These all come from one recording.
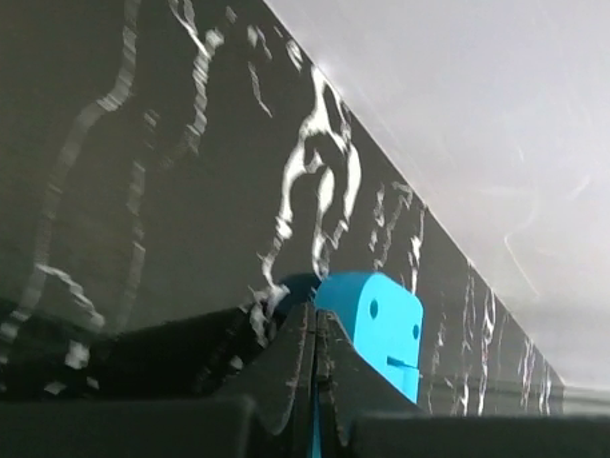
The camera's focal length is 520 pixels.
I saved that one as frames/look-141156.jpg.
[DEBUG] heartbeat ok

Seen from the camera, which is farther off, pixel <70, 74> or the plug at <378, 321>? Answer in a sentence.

I think the plug at <378, 321>.

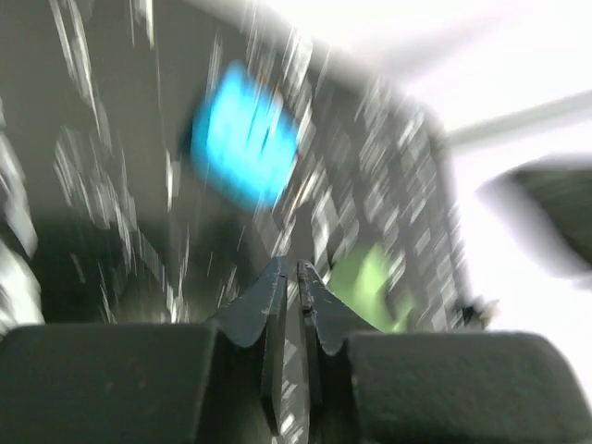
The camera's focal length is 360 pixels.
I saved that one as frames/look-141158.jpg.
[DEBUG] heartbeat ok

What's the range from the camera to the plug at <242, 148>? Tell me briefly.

Depth: 8.4in.

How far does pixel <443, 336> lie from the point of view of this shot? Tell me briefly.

Somewhere near 1.3in.

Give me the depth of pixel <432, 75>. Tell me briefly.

15.6in.

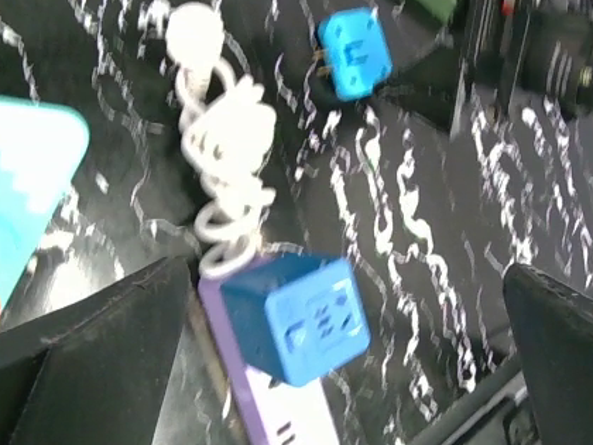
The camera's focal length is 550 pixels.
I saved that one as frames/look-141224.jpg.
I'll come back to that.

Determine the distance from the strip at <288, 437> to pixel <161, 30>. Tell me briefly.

Approximately 11.1in.

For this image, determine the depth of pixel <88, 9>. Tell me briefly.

About 13.3in.

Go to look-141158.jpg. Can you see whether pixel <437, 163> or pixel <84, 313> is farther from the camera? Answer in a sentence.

Pixel <437, 163>, it's more distant.

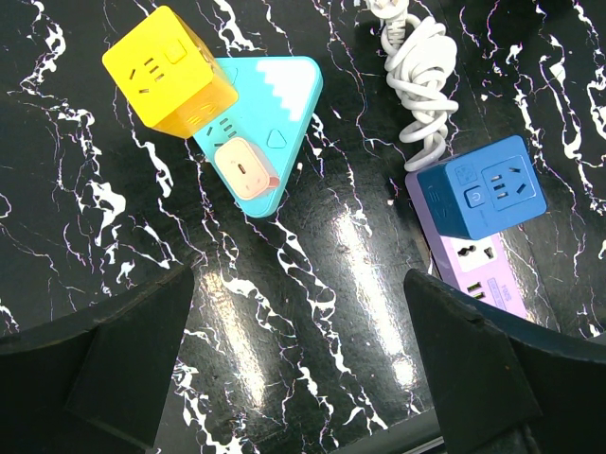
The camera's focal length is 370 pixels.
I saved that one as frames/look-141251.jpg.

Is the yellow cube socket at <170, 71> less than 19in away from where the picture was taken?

Yes

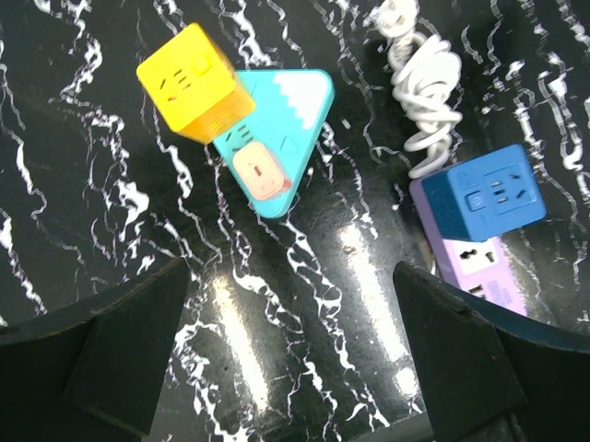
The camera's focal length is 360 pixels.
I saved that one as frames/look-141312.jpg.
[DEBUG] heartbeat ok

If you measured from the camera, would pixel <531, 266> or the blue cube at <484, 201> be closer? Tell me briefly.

The blue cube at <484, 201>, by the look of it.

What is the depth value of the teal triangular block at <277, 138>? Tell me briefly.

Depth: 12.3in.

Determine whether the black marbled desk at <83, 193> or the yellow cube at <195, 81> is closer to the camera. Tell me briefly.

Going with the yellow cube.

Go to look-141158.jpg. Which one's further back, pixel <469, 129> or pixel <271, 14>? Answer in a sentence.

Pixel <469, 129> is the more distant one.

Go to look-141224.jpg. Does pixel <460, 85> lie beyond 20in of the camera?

No

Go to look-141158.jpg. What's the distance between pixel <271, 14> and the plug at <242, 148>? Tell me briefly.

Somewhere around 4.7in.

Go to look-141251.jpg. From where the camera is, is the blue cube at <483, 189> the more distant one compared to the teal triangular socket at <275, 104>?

No

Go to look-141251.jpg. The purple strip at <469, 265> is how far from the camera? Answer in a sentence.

The camera is 12.5in from the purple strip at <469, 265>.

